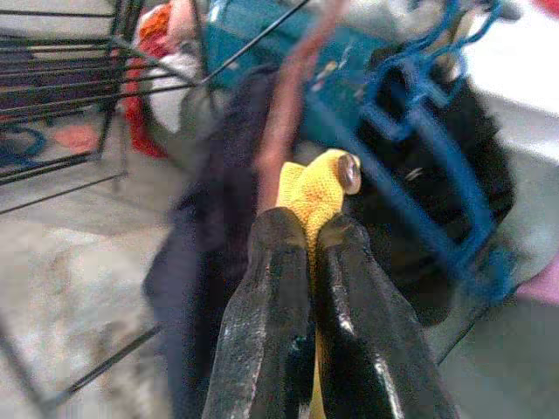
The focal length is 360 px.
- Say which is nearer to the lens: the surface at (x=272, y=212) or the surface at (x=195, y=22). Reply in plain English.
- The surface at (x=272, y=212), by the look of it.
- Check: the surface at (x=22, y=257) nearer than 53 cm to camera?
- nope
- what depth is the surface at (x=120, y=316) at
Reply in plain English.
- Roughly 88.2 cm from the viewpoint.
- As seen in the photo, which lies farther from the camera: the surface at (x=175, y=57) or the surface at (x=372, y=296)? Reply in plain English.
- The surface at (x=175, y=57) is the farther one.
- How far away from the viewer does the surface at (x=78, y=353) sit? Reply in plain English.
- Looks like 79.5 cm.
